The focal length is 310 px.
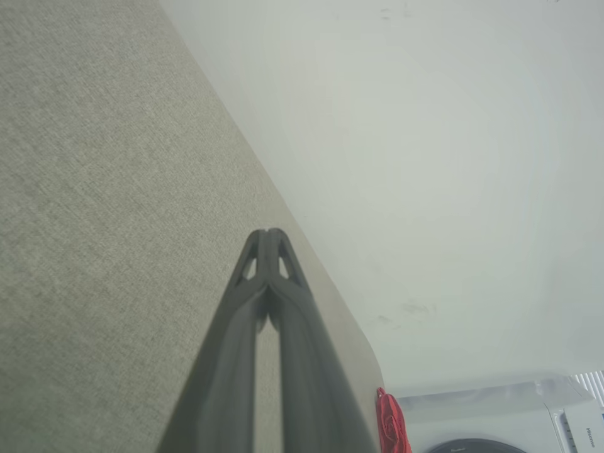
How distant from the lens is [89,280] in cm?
15.6

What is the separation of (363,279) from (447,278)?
213mm

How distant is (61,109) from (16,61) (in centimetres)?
3.2

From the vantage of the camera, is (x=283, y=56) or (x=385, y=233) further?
(x=385, y=233)

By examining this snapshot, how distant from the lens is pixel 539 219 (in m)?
0.70

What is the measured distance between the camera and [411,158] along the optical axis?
0.63 m

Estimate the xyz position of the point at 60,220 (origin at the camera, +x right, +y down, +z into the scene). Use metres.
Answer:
(-0.127, -0.003, 0.150)

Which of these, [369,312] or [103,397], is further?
[369,312]

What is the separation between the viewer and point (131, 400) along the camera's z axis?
6.40 inches

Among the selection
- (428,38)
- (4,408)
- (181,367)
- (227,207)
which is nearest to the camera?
(4,408)

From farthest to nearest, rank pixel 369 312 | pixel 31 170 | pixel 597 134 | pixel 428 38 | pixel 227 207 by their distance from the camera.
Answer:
pixel 369 312 → pixel 597 134 → pixel 428 38 → pixel 227 207 → pixel 31 170

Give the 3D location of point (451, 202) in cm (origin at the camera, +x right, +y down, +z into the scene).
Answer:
(32.4, -5.2, 69.2)

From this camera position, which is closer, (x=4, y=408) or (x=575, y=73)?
(x=4, y=408)

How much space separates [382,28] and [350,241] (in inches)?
17.85

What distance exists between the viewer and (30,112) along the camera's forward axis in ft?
0.49

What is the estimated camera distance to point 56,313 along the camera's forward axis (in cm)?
13.9

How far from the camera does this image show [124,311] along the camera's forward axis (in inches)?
6.69

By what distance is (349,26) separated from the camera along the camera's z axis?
49.9 cm

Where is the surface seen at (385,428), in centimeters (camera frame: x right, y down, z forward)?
(14.1, 34.4, 53.8)

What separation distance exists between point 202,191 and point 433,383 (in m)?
1.19

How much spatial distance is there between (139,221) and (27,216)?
6.5 centimetres

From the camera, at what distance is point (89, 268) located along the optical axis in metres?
0.16

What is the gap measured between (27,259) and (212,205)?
153 millimetres
